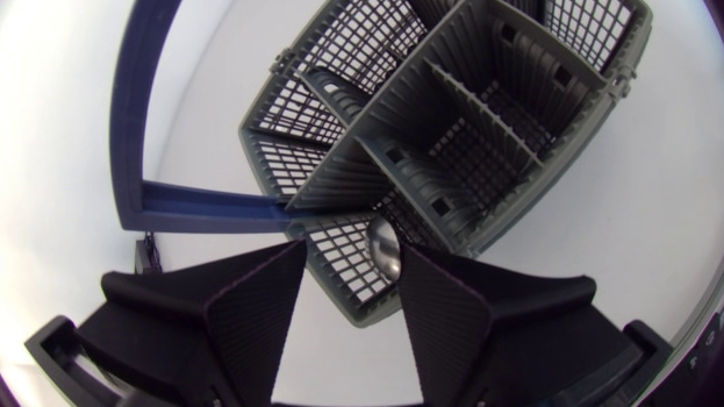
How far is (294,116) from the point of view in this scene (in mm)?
182

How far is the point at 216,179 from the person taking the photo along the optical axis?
39.5 cm

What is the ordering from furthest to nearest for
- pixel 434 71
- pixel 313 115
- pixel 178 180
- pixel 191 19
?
pixel 178 180
pixel 191 19
pixel 313 115
pixel 434 71

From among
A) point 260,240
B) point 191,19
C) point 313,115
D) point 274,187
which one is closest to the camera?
point 274,187

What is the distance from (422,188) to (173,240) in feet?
2.134

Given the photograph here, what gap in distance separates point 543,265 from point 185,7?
0.705 m

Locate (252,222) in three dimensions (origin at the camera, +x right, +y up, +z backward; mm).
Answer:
(-50, -9, -114)

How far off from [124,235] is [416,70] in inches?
39.60

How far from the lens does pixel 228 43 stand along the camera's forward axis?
0.394 m

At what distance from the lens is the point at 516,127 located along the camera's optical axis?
17.2cm

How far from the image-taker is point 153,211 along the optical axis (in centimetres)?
7.1

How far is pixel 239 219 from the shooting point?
10.6 cm

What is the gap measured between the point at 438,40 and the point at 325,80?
0.078 meters

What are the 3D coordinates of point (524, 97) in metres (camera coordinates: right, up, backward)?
(0.118, 0.073, -0.152)

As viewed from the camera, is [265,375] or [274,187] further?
[274,187]

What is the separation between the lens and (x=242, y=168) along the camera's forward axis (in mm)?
354

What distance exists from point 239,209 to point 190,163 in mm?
471

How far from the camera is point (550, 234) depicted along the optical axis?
166 millimetres

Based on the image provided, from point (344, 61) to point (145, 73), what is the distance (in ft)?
0.505

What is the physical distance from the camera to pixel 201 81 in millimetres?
448

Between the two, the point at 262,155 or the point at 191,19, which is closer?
the point at 262,155

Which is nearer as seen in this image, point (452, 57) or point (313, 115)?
point (452, 57)

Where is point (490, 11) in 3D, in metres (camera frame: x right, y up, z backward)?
(0.070, 0.099, -0.099)
